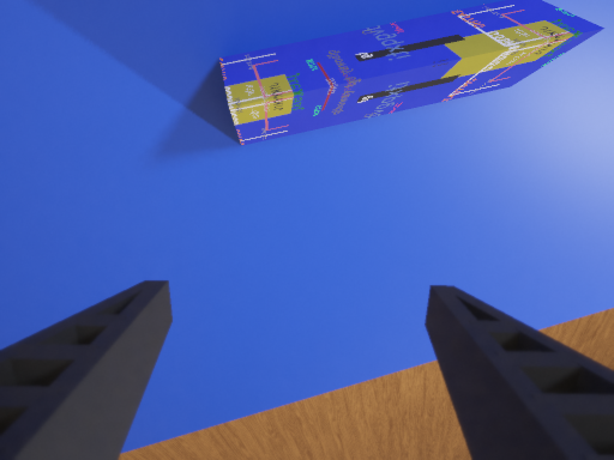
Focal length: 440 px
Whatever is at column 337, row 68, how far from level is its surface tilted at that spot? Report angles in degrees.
Roughly 90 deg.
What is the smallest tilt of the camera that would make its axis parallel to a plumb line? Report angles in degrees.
Roughly 43 deg.
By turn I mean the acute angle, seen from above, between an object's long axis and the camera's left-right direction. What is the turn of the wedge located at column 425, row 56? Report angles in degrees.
Roughly 7 deg.
